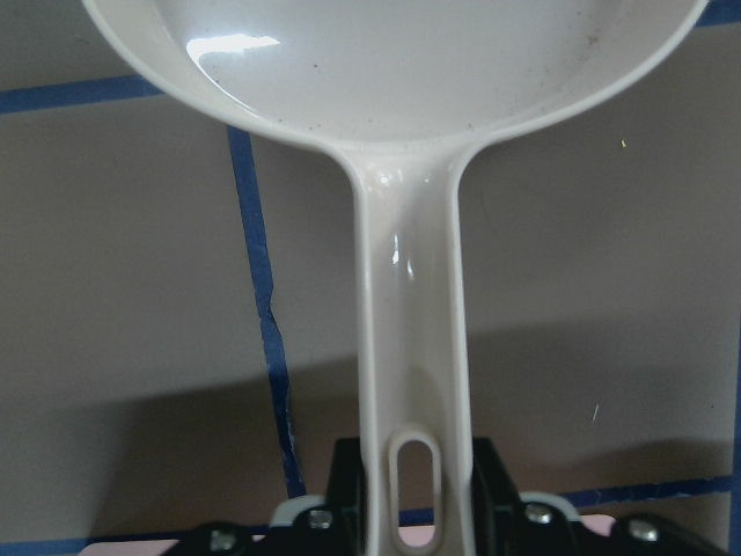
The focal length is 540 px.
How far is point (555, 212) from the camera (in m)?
0.246
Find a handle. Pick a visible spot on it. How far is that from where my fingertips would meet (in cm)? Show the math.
Where the fingertips would meet: at (412, 472), depth ≈ 16.0 cm
Handle: at (412, 358), depth ≈ 15.4 cm
Forward = object depth - fingertip depth = 15.4 - 16.0 = -0.6 cm
Right of the fingertips ≈ 0.0 cm
Down from the fingertips ≈ -3.5 cm
Total distance = √(forward² + right² + down²) = √((-0.6)² + 0.0² + (-3.5)²) = 3.6 cm
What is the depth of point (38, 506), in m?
0.294
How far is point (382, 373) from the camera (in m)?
0.152
